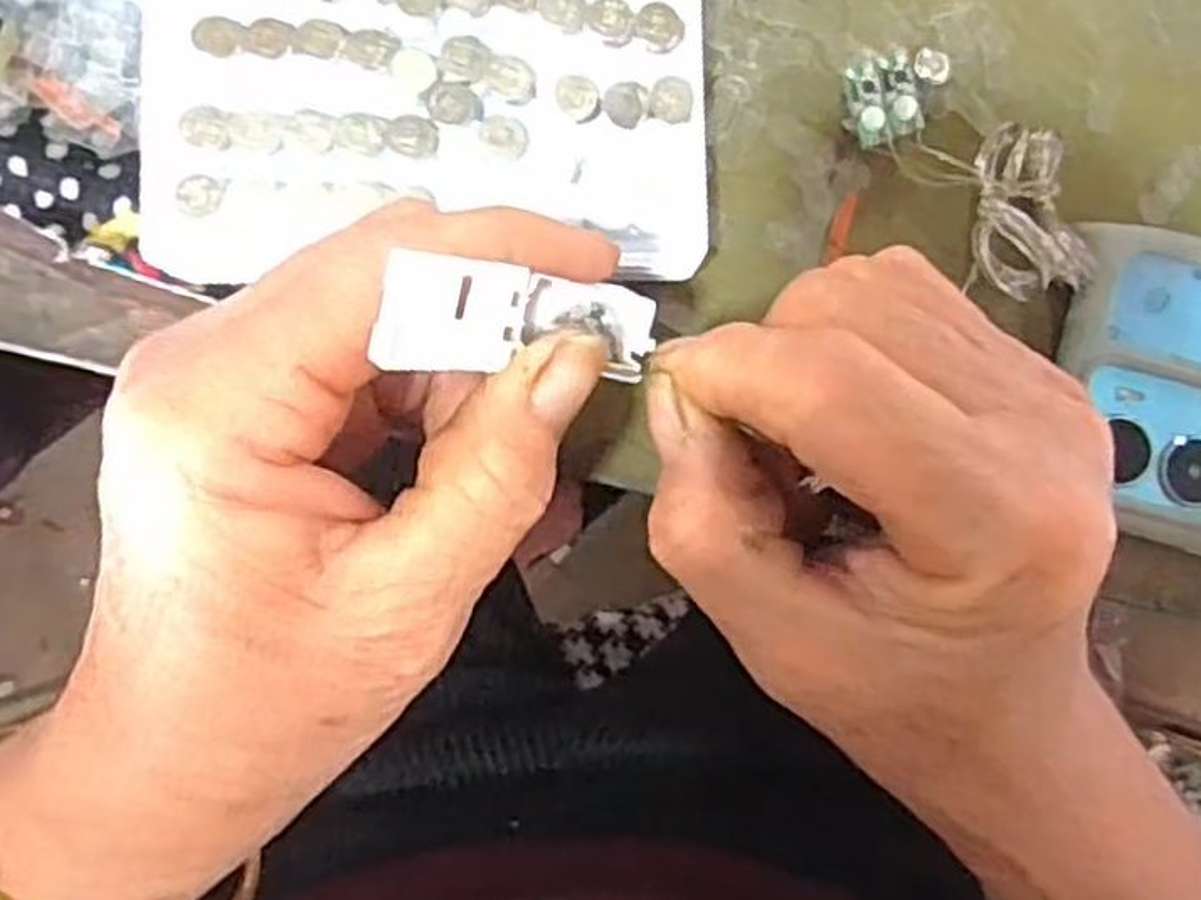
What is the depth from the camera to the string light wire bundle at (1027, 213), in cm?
28.9
